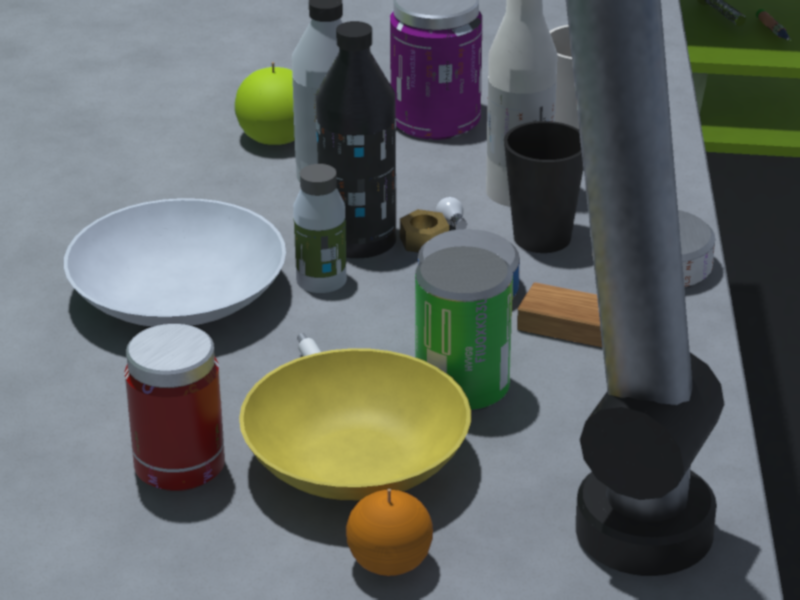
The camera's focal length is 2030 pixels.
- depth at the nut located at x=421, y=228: 1.79 m
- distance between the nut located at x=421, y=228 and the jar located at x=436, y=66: 0.18 m
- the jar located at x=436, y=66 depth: 1.88 m
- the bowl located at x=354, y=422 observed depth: 1.55 m
